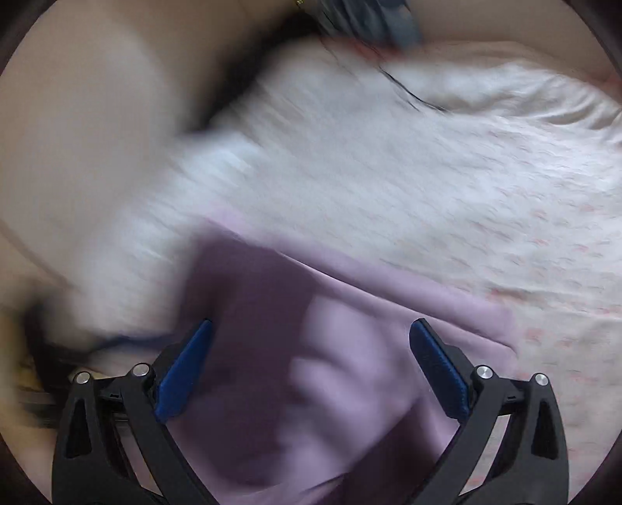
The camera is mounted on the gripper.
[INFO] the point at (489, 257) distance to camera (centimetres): 23.2
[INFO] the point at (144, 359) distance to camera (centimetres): 19.0
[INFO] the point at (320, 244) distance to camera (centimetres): 31.3
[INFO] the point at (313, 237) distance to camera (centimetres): 32.1
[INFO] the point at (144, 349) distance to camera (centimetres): 20.5
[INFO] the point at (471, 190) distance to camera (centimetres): 28.5
